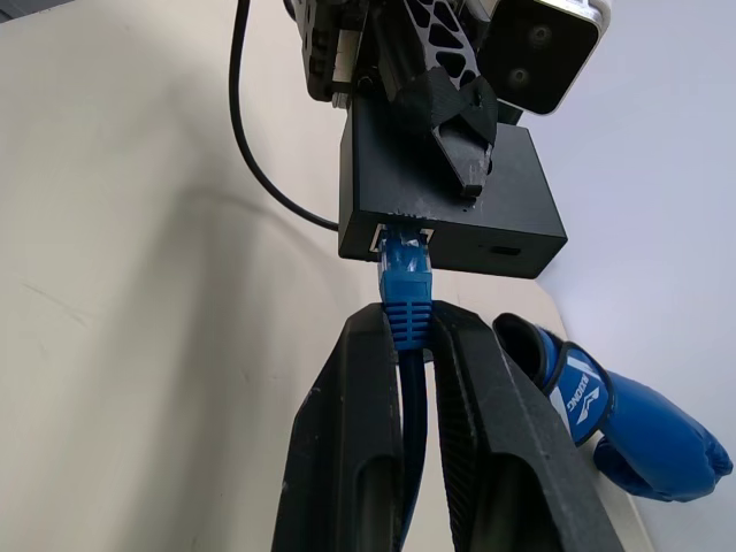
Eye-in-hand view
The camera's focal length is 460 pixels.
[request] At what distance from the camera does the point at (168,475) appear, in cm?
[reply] 15.8cm
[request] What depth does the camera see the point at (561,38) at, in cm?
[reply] 14.8cm
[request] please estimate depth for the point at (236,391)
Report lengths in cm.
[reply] 19.9cm
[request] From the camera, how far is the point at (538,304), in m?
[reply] 0.660m
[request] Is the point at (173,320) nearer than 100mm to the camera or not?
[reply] no
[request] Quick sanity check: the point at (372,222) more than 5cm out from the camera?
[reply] yes
